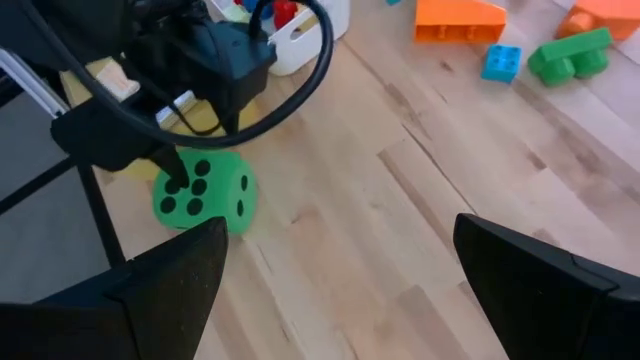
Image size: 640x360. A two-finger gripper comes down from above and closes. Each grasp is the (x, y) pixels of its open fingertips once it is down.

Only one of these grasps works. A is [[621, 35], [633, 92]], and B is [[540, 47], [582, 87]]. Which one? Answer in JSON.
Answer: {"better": "B", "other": "misses"}

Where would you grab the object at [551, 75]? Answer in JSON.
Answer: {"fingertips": [[520, 71], [612, 58]]}

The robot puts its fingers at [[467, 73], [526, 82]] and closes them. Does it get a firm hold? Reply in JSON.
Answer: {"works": true}

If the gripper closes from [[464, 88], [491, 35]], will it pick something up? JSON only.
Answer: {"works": false, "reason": "slips"}

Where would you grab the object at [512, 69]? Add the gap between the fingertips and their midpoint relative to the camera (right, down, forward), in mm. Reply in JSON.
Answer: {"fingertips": [[495, 97], [516, 40]], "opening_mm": 76, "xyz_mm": [207, -120, 356]}

